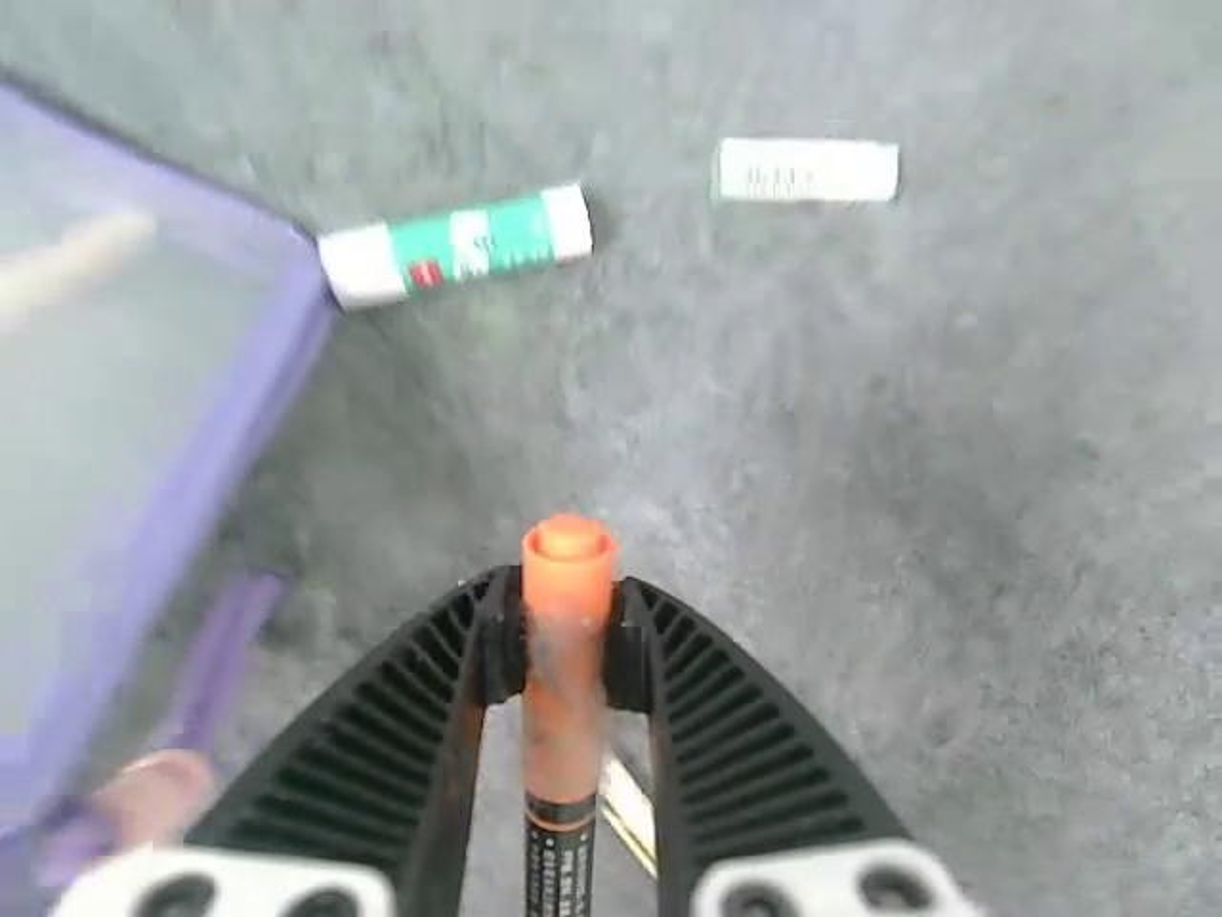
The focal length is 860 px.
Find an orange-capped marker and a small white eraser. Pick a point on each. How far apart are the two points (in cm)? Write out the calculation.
Orange-capped marker: pixel (564, 767), depth ≈ 13.5 cm
Small white eraser: pixel (806, 170), depth ≈ 30.9 cm
Offset across the image ≈ 16.8 cm
Depth offset = 30.9 - 13.5 = 17.4 cm
Distance = √(offset across the image² + depth offset²) = √(16.8² + 17.4²) = 24.2 cm
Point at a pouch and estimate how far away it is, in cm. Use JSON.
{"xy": [115, 423], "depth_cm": 27.3}
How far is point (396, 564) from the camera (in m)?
0.283
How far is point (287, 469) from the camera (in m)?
0.280
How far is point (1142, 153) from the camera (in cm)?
32.8
